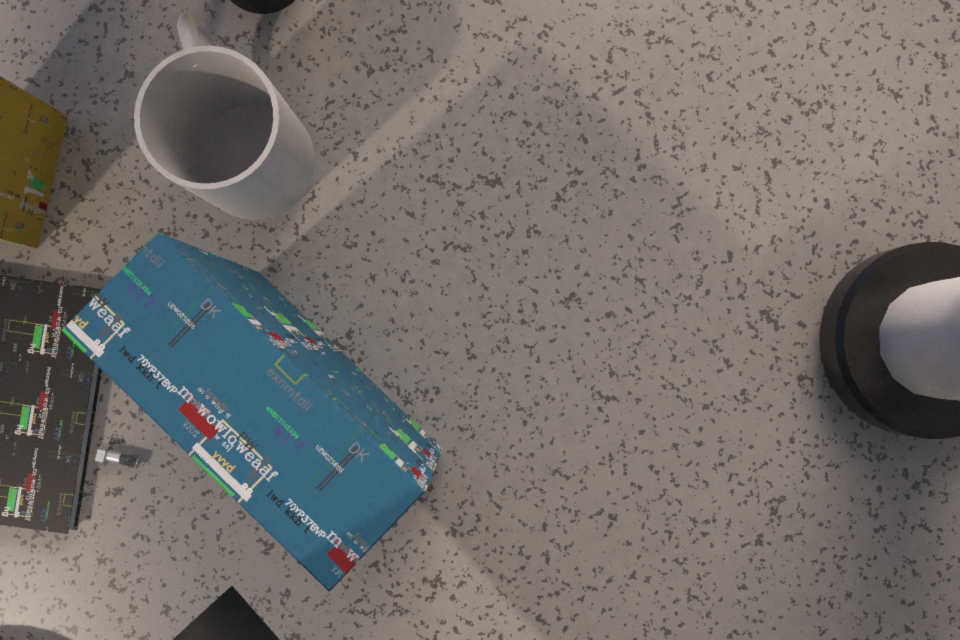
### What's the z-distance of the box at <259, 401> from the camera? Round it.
16 in.

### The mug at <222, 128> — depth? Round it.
24 in.

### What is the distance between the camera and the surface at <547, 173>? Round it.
24 in.

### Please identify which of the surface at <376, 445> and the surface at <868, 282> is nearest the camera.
The surface at <376, 445>.

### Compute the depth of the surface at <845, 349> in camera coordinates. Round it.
23 in.

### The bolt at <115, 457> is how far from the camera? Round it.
24 in.

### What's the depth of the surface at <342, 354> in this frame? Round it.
24 in.

